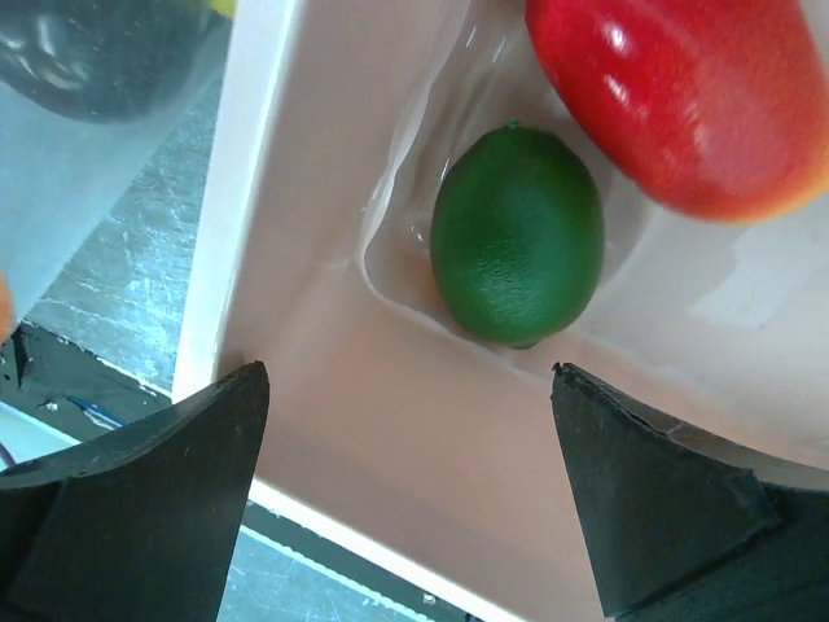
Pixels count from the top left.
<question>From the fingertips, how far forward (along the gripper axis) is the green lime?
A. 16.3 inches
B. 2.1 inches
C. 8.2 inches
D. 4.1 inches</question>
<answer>B. 2.1 inches</answer>
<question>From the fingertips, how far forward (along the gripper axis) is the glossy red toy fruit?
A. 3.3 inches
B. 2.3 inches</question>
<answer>B. 2.3 inches</answer>
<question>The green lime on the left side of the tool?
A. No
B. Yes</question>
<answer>A. No</answer>
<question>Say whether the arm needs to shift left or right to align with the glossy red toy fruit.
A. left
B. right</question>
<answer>B. right</answer>
